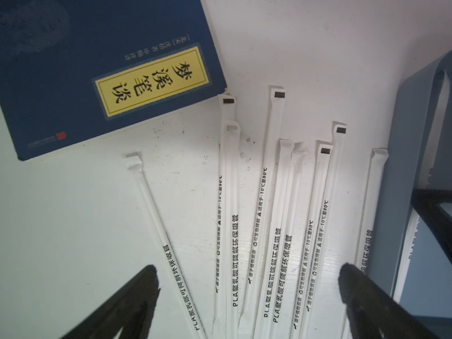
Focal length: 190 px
Operator: Would the hand remain short of the navy notebook following a 4.8 centimeters forward move along its axis?
Robot: Yes
Operator: Would you need to slide right to line up with the navy notebook?
Robot: No
Operator: Robot, how far up or down in your own frame do you need to shift to line up with the navy notebook? [cm] Use signs: + is up.
Robot: 8.7
